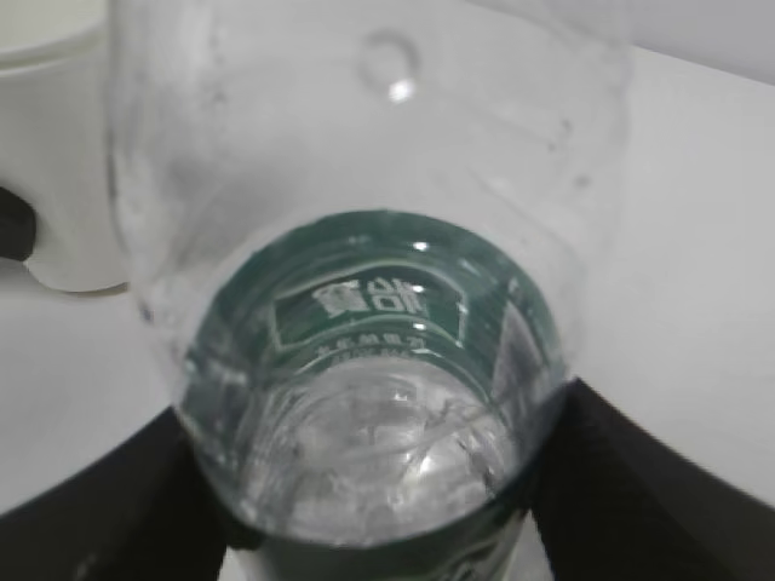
(1) gripper-frame offset to the cup at column 61, row 144?
Solution: 89 mm to the left / 36 mm up / 69 mm forward
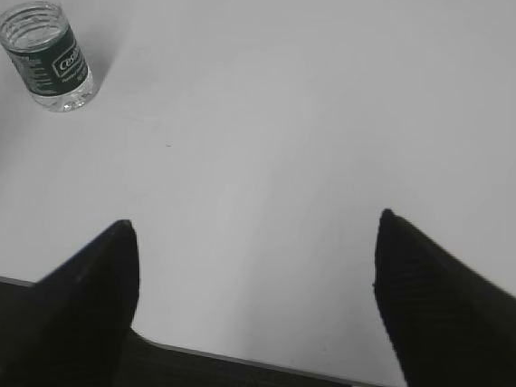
(2) gripper-frame offset to the bottle at column 43, row 39?
Solution: 169 mm to the left / 7 mm up / 275 mm forward
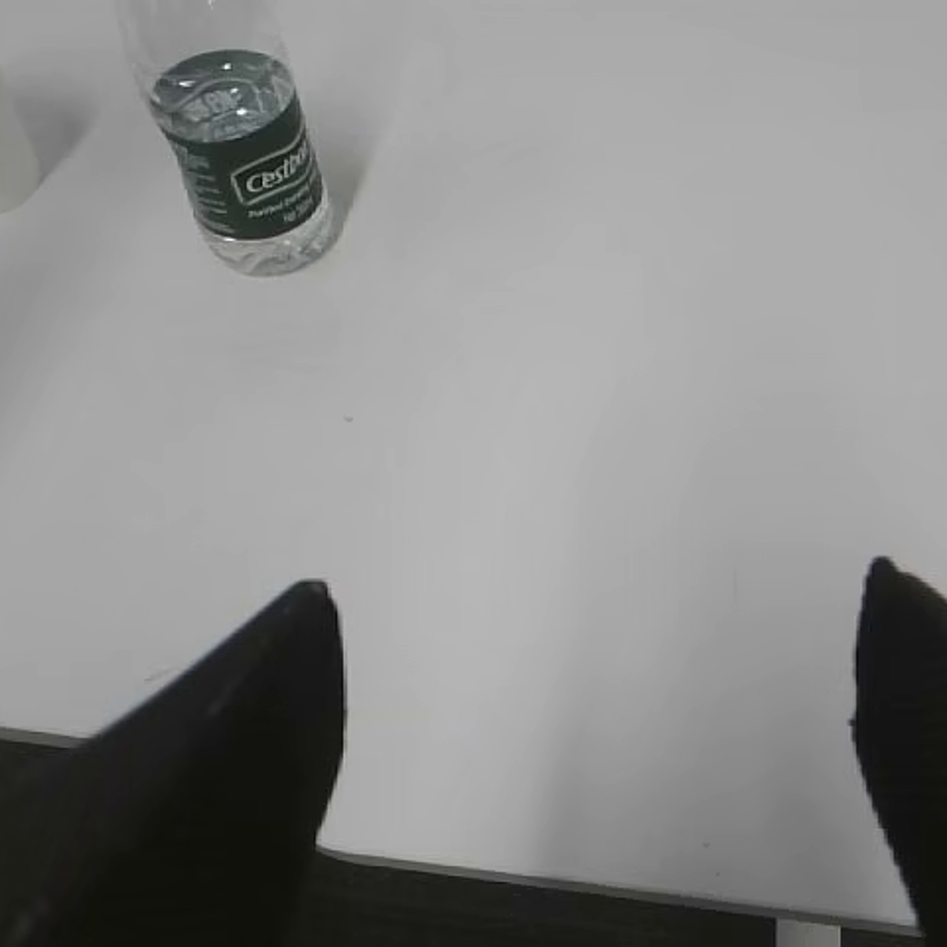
(3) gripper-frame offset to the bottle at column 239, row 158?
Solution: 139 mm to the left / 14 mm up / 306 mm forward
